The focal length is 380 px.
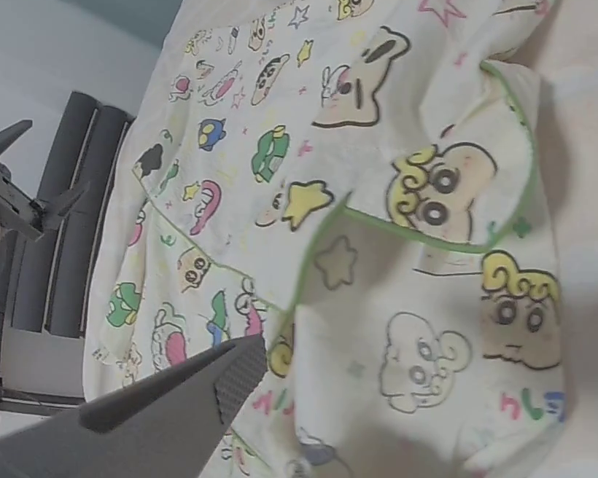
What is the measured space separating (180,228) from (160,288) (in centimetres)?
6.3

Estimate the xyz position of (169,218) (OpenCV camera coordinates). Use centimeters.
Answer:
(-12.8, -1.7, 38.5)

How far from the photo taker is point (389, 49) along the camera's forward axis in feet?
0.468

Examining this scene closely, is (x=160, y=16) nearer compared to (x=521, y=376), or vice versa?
(x=521, y=376)

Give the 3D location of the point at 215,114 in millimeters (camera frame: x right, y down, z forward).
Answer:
(-93, -127, 398)

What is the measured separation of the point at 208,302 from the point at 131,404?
9.97 inches

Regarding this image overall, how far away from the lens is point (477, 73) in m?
0.125

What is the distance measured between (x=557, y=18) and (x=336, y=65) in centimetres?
15.7

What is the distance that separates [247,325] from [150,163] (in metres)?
0.260

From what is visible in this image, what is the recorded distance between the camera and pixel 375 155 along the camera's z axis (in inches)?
5.53

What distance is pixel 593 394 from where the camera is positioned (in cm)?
9.9

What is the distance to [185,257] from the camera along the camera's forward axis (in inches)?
13.89

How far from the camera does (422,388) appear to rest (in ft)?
0.462

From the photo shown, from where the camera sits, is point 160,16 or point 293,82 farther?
point 160,16

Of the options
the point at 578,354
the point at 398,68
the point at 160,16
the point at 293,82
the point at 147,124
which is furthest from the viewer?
the point at 160,16

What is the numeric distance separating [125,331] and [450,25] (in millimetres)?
430

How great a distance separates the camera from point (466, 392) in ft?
0.426

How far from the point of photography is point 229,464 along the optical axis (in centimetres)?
25.7

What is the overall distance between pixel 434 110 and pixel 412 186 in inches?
1.59

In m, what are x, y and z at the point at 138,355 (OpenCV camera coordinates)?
(-0.176, 0.127, 0.420)

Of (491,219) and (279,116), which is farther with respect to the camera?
(279,116)

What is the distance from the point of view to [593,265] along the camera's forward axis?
10.4 cm

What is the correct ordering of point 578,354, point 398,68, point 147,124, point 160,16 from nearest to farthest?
point 578,354
point 398,68
point 147,124
point 160,16
